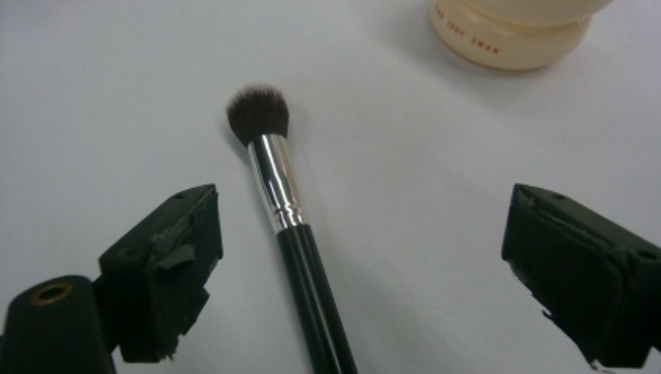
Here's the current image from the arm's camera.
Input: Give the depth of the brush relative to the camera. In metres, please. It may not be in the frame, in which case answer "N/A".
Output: 0.156
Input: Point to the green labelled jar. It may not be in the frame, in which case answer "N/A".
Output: N/A
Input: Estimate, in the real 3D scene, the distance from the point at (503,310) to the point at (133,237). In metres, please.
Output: 0.156
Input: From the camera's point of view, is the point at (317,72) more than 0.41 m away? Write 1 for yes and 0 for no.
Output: 0
